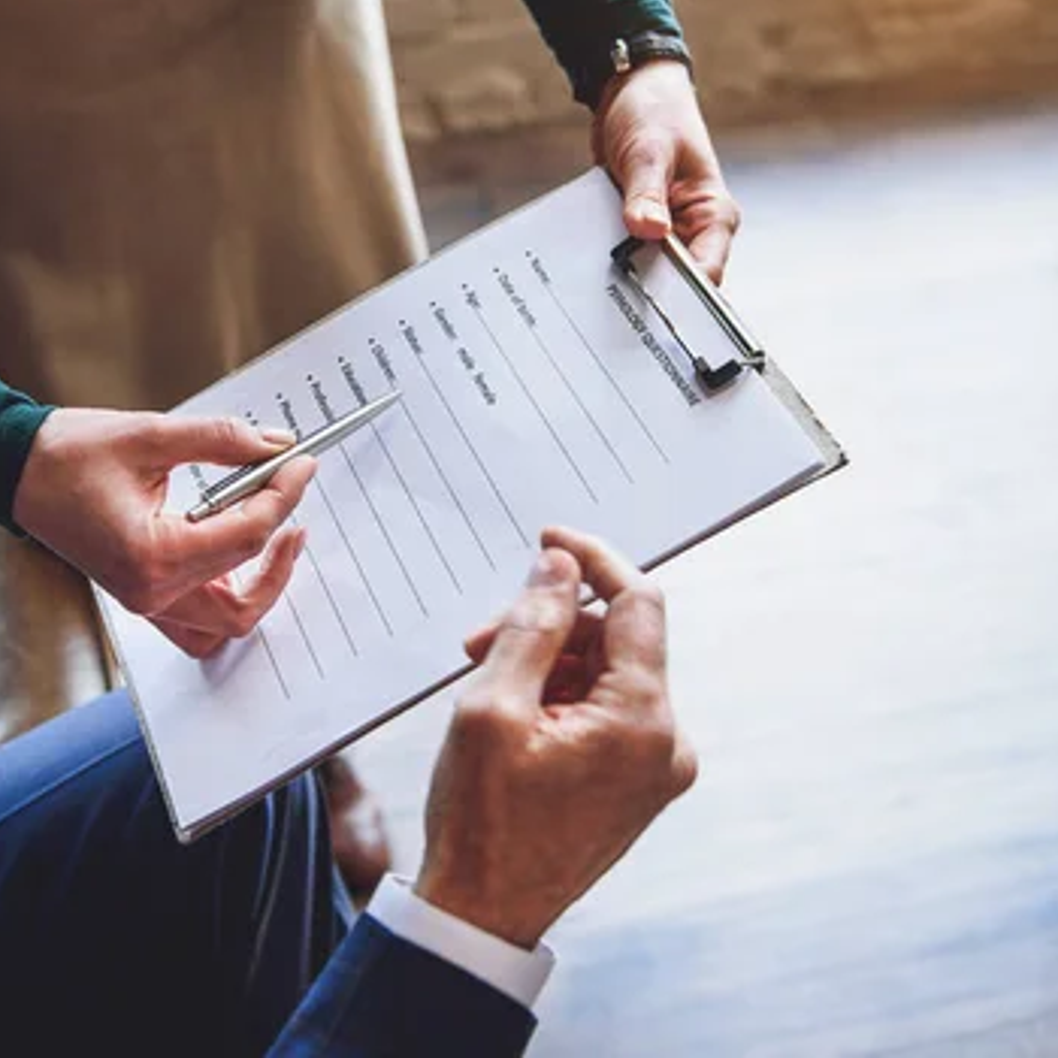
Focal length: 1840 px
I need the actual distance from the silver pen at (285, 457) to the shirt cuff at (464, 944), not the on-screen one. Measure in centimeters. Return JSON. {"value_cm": 23.4}
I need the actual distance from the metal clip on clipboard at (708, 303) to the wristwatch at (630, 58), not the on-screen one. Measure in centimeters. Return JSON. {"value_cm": 17.9}
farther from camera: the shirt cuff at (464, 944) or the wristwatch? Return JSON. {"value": "wristwatch"}
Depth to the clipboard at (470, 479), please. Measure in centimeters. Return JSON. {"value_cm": 78.0}
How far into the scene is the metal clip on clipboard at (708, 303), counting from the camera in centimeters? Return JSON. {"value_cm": 76.5}
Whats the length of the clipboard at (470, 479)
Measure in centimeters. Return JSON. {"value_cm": 30.3}
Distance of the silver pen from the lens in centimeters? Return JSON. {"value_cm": 79.5}
